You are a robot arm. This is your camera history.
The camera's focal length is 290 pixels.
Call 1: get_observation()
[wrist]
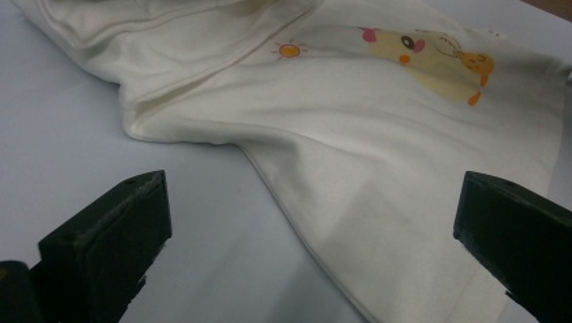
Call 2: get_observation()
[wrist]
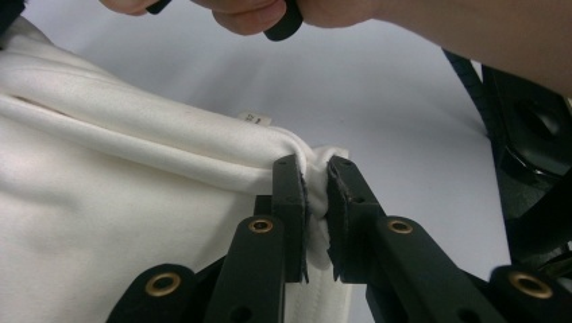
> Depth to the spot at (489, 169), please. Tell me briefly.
Estimated at 21.9 cm.
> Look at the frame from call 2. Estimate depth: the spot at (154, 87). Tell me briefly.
It's about 20.3 cm away.
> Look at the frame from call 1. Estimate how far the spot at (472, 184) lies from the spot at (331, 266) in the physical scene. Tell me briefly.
I'd say 7.5 cm.
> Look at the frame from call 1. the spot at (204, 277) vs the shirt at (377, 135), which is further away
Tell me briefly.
Farther: the shirt at (377, 135)
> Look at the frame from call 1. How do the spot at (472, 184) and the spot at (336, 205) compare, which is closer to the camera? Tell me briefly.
Closer: the spot at (472, 184)
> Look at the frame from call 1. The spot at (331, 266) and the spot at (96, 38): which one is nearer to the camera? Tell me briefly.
It's the spot at (331, 266).
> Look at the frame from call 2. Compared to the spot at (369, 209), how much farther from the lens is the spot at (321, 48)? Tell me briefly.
19.1 cm farther.
